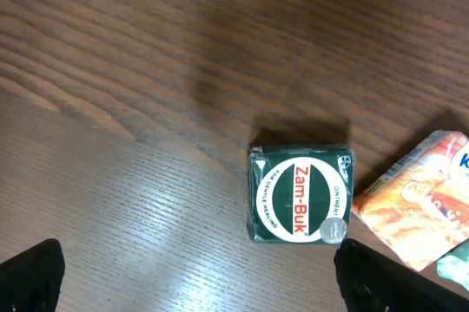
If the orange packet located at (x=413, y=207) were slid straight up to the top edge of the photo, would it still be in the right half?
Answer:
yes
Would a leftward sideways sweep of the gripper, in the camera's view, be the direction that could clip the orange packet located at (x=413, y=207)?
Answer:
no
